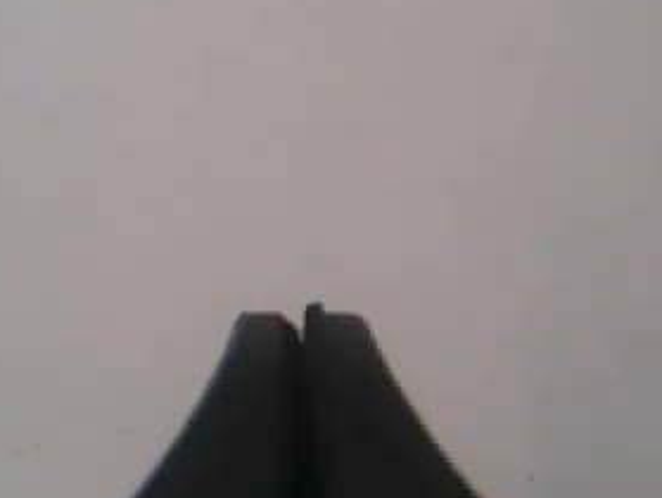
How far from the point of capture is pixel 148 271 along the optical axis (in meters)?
0.256

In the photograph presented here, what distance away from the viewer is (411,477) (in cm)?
8.8

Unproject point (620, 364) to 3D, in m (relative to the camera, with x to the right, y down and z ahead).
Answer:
(0.057, 0.022, 0.241)

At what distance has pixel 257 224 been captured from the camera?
261 mm

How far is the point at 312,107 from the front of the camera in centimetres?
27.9

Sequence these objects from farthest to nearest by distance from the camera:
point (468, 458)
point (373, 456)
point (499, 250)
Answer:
1. point (499, 250)
2. point (468, 458)
3. point (373, 456)

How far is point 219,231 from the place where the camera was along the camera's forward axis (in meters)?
0.261

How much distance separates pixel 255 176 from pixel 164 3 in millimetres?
63

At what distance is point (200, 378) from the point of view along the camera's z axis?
0.243 m

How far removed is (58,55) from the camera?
0.954 feet

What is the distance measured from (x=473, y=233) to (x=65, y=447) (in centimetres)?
9.6

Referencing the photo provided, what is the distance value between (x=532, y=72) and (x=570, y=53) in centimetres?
1.1

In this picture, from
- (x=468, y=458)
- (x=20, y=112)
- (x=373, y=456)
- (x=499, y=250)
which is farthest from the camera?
(x=20, y=112)

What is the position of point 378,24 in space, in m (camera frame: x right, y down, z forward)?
(0.012, -0.057, 0.292)

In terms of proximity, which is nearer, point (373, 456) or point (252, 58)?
point (373, 456)

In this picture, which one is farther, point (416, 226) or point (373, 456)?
point (416, 226)

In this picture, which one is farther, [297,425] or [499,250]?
[499,250]

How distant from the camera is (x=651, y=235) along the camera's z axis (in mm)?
256

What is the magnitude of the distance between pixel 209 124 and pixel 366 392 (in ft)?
0.607

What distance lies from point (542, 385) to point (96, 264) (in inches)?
3.85

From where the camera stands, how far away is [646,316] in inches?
9.70

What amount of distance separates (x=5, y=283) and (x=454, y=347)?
0.320 feet

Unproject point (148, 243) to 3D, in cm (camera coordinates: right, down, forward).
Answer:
(-4.1, -0.1, 26.0)
